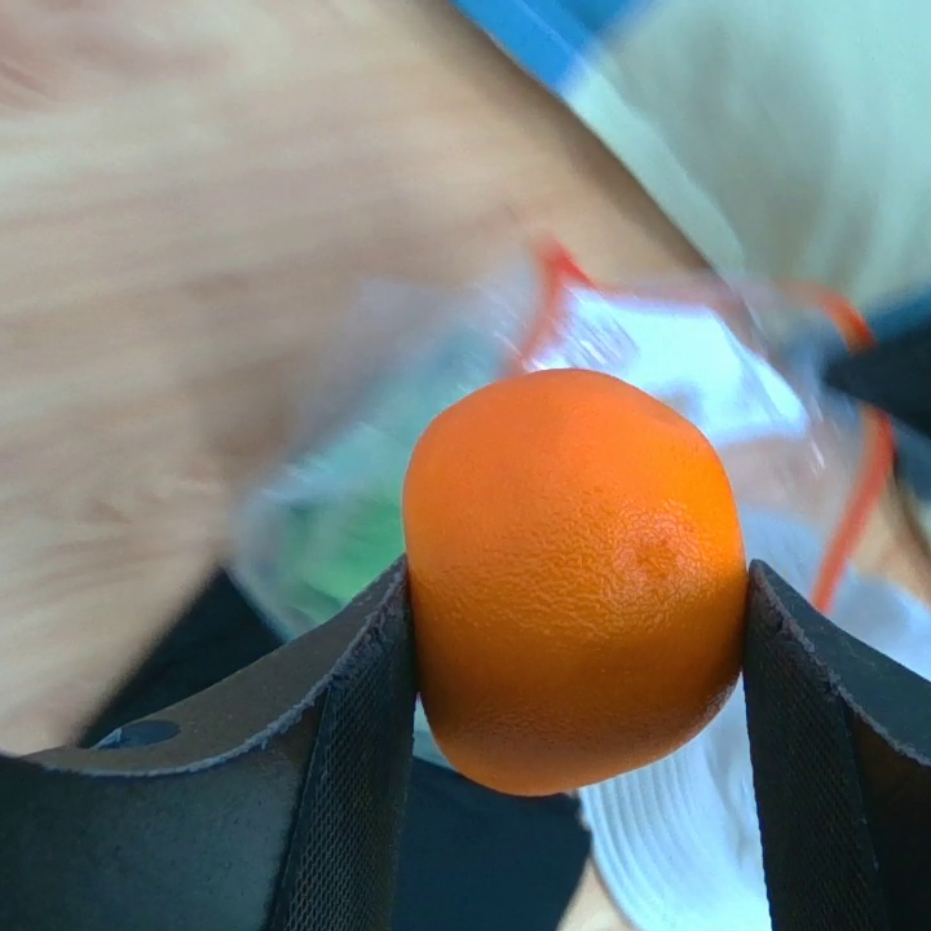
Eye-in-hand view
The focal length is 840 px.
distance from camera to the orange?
12.1 cm
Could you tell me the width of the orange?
5.3 cm
